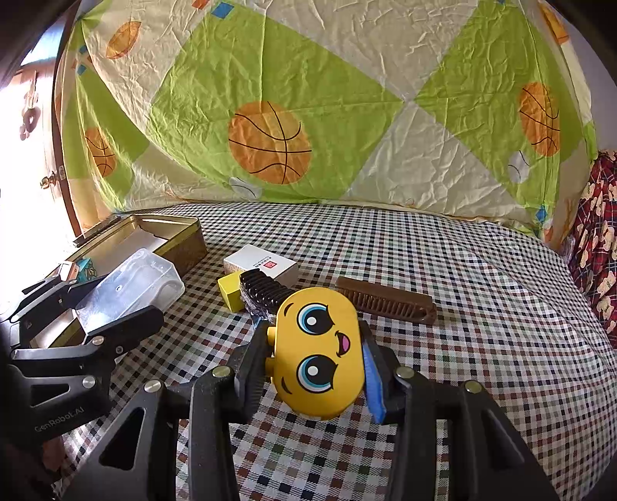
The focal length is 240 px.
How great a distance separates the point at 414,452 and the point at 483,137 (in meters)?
0.460

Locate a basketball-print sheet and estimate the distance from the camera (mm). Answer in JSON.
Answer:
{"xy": [309, 96], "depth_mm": 314}

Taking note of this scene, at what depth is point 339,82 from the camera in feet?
0.963

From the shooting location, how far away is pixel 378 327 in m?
0.198

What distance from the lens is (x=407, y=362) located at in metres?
0.166

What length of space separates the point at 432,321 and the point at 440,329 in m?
0.012

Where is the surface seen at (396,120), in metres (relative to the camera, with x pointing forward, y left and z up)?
(0.314, -0.138, 0.236)

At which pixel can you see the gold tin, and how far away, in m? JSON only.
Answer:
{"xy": [181, 243], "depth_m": 0.258}

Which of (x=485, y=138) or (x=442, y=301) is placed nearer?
(x=442, y=301)

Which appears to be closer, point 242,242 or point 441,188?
point 242,242

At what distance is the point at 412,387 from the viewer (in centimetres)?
6.7

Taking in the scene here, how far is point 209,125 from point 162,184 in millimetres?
204

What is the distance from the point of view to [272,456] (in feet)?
0.358

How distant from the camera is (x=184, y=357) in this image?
0.169 m

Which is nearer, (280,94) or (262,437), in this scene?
(262,437)

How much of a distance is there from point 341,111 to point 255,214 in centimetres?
23.6

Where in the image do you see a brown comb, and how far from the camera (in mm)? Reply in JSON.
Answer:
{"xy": [386, 303], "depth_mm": 200}

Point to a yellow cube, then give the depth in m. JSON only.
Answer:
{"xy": [230, 290], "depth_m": 0.208}

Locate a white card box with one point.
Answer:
(262, 264)

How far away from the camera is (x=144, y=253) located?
143mm

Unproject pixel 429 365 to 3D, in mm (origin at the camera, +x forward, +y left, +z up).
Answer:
(161, -95, -80)

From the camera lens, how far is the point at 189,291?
24.1 cm
